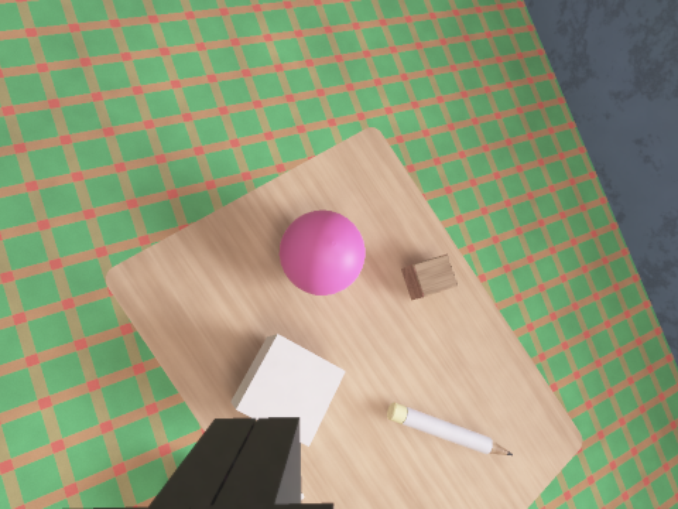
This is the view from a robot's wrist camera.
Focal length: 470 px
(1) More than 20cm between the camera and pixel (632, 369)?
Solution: Yes
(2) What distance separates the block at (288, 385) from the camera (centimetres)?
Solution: Roughly 32.2cm
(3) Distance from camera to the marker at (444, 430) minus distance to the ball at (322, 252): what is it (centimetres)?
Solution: Roughly 5.2cm
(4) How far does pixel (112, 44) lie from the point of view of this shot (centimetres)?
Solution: Roughly 39.1cm
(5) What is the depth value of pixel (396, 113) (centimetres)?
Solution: Roughly 45.5cm
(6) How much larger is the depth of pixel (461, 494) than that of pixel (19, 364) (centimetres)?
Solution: Roughly 6.7cm
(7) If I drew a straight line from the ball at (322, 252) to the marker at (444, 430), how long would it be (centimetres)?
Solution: Roughly 18.5cm
